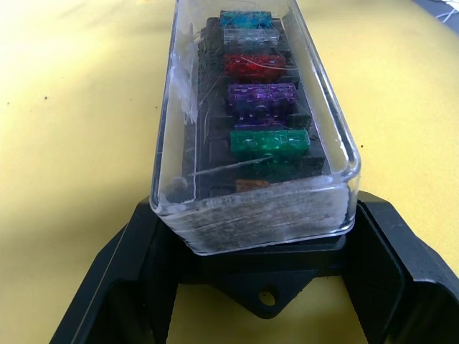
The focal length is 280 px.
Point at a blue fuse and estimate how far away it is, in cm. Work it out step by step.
Position in the image: (257, 19)
Endpoints: (220, 19), (271, 20)
Size in the image = √((271 - 220)² + (20 - 19)²) = 51 px
Real size ≈ 2.0 cm
Depth = focal length · real size / size in the image = 280 · 2.0 / 51 = 11.0 cm
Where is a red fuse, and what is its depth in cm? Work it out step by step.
Position in the image: (246, 68)
Endpoints: (224, 68), (284, 69)
Size in the image = √((284 - 224)² + (69 - 68)²) = 60 px
Real size ≈ 2.0 cm
Depth = focal length · real size / size in the image = 280 · 2.0 / 60 = 9.3 cm
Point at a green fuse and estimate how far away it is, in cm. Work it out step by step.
Position in the image: (282, 145)
Endpoints: (231, 147), (309, 145)
Size in the image = √((309 - 231)² + (147 - 145)²) = 78 px
Real size ≈ 1.8 cm
Depth = focal length · real size / size in the image = 280 · 1.8 / 78 = 6.5 cm
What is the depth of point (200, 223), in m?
0.06
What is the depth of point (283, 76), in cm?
9.2
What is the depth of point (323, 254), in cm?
7.0
